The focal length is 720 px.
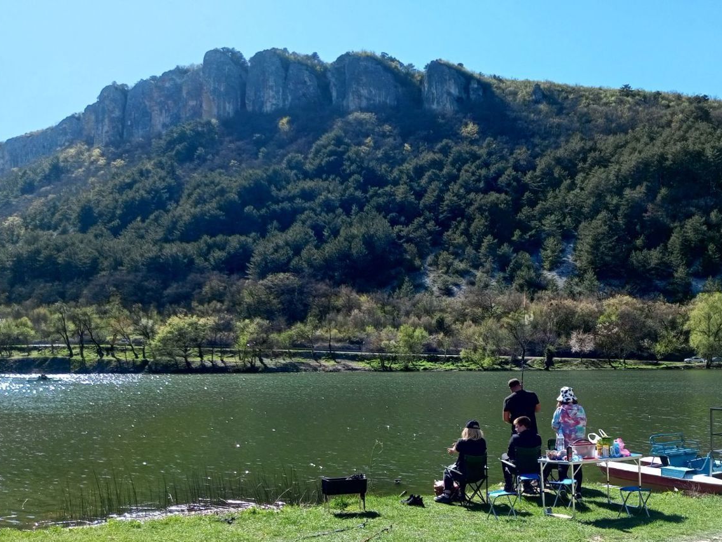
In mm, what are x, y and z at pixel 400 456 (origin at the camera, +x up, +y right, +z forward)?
(-7019, 1506, 27188)

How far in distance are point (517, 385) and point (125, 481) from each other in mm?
14382

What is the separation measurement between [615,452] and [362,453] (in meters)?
14.5

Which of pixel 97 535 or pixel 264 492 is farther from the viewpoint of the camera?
pixel 264 492

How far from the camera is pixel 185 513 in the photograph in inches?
762

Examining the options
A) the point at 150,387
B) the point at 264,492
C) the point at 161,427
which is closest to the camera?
the point at 264,492

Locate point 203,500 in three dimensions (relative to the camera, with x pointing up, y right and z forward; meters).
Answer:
(-6.74, -4.63, 21.24)

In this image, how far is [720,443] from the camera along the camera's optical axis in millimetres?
28365

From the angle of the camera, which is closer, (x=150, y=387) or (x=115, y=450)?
(x=115, y=450)

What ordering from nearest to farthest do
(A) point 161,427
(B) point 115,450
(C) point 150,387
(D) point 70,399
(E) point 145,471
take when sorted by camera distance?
1. (E) point 145,471
2. (B) point 115,450
3. (A) point 161,427
4. (D) point 70,399
5. (C) point 150,387

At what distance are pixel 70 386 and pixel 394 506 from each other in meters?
59.6

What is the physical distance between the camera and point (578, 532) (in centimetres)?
1244

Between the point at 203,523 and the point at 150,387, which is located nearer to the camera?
the point at 203,523

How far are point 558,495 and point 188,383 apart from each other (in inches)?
2356

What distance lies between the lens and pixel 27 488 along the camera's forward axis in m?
23.2

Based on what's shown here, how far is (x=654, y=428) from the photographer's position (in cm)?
3268

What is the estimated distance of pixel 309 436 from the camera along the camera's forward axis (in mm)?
32844

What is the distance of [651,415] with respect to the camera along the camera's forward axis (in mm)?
37454

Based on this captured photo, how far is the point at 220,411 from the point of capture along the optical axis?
143 ft

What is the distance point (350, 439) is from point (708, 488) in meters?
16.1

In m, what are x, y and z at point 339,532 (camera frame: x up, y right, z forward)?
(-4.84, -0.39, 13.36)

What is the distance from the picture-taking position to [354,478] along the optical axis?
15.2m

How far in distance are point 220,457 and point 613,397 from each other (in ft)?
97.7
